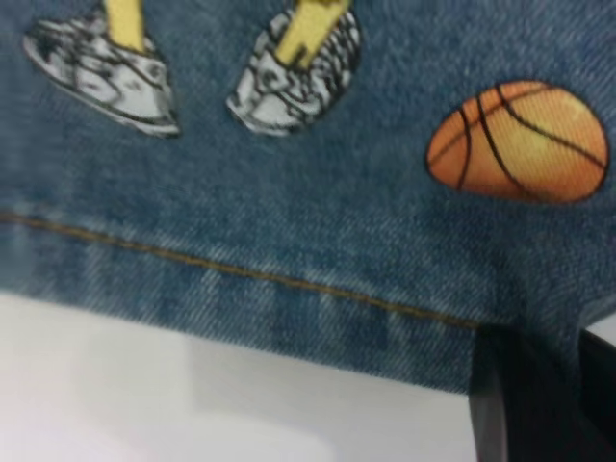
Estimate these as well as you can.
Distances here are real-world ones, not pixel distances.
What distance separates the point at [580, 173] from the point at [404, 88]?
roughly 1.3 inches
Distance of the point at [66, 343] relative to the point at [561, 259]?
roughly 4.5 inches
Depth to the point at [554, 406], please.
roughly 3.7 inches
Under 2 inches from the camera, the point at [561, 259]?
no
